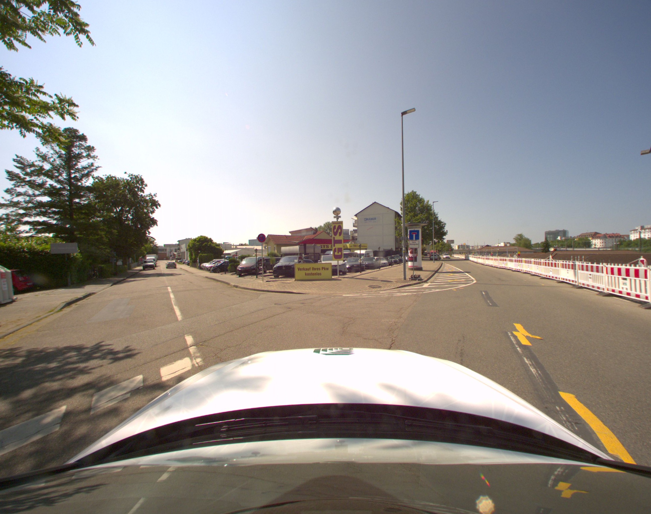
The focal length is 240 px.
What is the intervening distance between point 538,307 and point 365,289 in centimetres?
678

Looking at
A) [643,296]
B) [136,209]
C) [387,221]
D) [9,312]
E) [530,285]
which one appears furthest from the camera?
[387,221]

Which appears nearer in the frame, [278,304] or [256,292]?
[278,304]

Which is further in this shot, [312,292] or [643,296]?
[312,292]

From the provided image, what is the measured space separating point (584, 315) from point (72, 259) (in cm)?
2635

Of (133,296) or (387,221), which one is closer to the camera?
(133,296)

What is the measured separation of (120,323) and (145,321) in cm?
59

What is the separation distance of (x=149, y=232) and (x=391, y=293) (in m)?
37.9

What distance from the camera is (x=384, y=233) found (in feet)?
208

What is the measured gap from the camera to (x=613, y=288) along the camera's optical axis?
7.96 meters

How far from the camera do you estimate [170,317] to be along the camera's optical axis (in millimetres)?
6658

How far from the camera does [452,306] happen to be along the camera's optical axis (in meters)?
7.17

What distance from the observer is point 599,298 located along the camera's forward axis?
305 inches

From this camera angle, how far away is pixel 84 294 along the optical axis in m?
12.2

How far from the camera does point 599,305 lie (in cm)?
670

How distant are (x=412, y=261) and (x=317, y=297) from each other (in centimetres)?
1474

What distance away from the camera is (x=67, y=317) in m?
7.15

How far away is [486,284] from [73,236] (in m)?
35.8

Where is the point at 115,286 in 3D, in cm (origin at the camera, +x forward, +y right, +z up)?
(1731, -1525, -216)

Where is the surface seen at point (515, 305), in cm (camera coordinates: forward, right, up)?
(695, 529, -142)

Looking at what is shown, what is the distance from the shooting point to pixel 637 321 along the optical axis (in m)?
5.09

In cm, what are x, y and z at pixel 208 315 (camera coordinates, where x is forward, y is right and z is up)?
(683, -340, -165)

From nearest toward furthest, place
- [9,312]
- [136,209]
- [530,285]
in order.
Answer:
[9,312] → [530,285] → [136,209]
